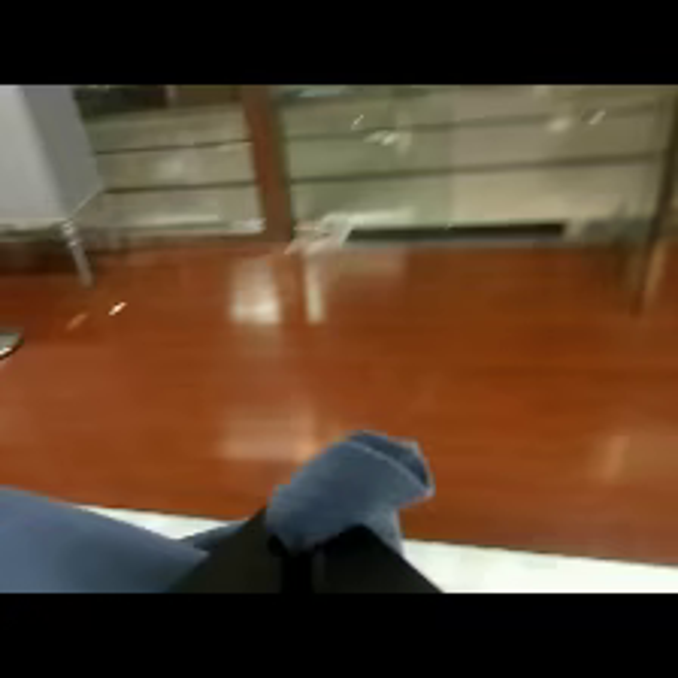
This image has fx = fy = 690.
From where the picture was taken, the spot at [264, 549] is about 15.3cm away.
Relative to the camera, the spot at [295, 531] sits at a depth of 15.4cm.
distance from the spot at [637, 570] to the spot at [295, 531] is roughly 78.5cm
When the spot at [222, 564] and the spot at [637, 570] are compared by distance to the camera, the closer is the spot at [222, 564].
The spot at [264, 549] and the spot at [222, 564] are 1.3cm apart.
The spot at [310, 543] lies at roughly 15.7cm from the camera.
